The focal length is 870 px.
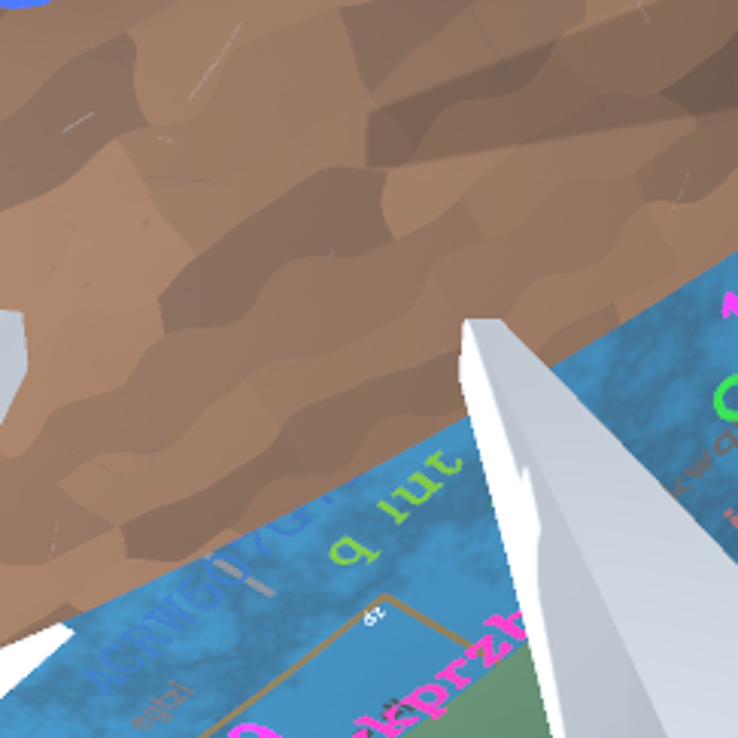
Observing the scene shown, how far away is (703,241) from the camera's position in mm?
238

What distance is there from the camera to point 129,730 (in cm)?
29.2

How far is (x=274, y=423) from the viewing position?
0.781 feet

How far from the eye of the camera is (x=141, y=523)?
9.69 inches

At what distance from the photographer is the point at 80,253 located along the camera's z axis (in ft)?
0.672
